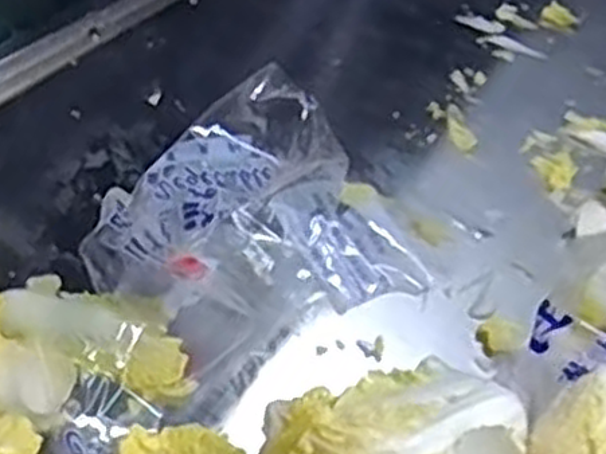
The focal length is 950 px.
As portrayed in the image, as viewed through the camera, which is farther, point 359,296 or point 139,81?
point 139,81

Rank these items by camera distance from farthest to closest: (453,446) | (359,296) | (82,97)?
(82,97)
(359,296)
(453,446)

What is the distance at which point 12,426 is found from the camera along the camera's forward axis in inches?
18.97

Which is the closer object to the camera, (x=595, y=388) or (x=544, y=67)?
(x=595, y=388)

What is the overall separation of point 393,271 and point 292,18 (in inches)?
10.95

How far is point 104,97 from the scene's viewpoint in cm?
70.8

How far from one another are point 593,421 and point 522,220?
0.221 meters

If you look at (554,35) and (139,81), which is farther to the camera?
(554,35)

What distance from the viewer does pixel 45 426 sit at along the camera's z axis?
0.518 m

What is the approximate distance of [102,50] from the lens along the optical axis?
76.0 cm

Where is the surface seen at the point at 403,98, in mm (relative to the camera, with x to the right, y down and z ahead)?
(78, -100, 765)

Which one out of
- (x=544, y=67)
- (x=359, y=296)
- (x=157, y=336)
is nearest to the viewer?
(x=157, y=336)

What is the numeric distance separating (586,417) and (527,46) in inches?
16.55

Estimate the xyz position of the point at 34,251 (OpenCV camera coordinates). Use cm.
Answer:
(-17.3, 1.6, 59.9)

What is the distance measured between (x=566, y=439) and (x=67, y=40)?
468mm

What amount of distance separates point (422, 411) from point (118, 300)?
20.2cm

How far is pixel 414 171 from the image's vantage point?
71.3cm

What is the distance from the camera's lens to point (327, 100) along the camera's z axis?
2.425 feet

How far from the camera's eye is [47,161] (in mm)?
647

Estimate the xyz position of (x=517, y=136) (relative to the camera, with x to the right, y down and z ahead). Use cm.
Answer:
(16.3, -6.9, 75.4)

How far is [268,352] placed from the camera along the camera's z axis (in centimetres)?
61.1

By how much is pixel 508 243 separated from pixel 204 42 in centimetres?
28.9

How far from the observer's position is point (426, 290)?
2.085ft
